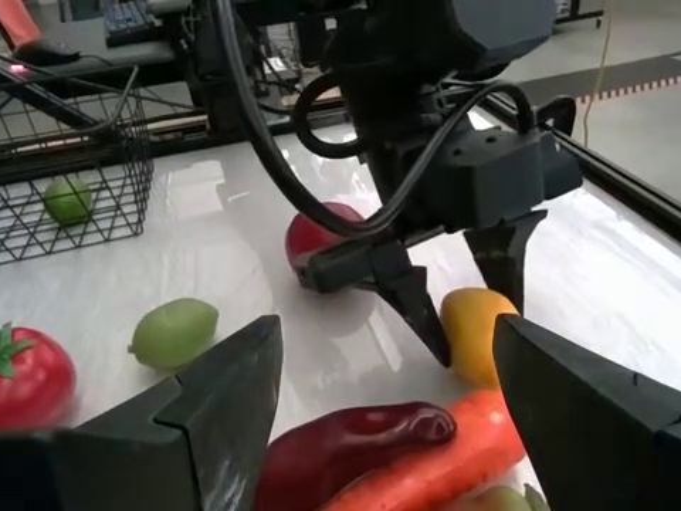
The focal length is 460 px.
In the image, the sideways direction away from the dark red pepper for the gripper is right.
Judged by distance to the camera, the dark red pepper versus the red apple is closer.
In image terms, the vertical direction the carrot must move to reach the green lime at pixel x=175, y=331 is up.
